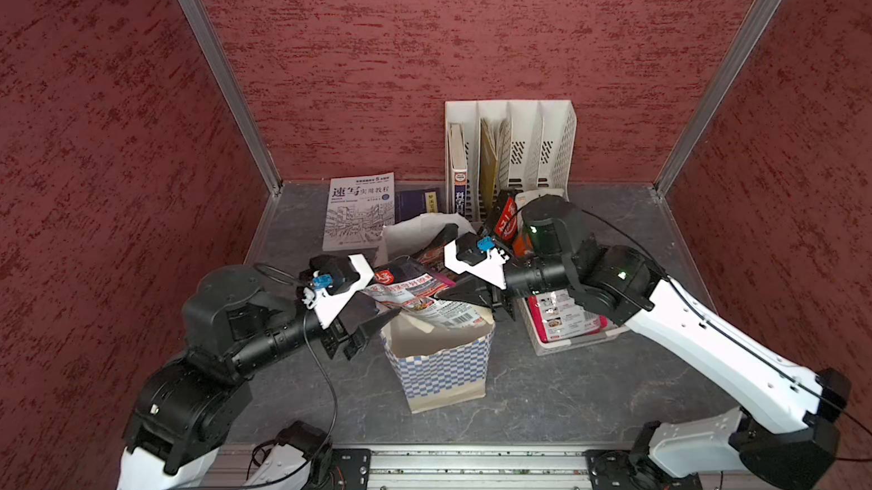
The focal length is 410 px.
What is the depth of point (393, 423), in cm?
81.2
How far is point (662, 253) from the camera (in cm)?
108.2
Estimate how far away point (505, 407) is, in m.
0.833
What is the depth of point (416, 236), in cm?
80.9
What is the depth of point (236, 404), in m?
0.396
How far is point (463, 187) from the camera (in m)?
0.956
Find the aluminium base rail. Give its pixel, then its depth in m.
(415, 475), 0.764 m
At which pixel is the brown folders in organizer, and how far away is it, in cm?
(494, 150), 98.6 cm
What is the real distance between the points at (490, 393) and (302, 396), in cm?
39.1
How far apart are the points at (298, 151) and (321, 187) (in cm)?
12.3
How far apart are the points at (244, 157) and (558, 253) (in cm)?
95.6
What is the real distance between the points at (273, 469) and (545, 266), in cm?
49.9
